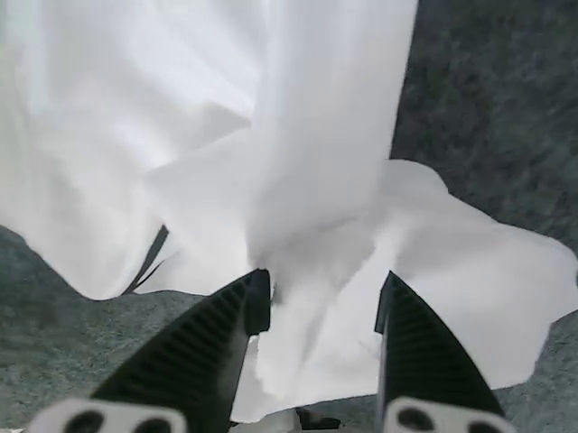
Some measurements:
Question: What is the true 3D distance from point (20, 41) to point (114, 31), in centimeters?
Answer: Roughly 3.3 cm

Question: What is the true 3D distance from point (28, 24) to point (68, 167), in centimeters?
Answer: Roughly 5.2 cm

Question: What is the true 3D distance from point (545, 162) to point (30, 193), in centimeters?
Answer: Roughly 20.5 cm

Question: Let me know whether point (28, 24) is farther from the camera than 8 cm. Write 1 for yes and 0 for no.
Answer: 1

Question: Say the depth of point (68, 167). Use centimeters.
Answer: Roughly 16.2 cm

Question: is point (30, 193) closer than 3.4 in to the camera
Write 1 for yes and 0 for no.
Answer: 0

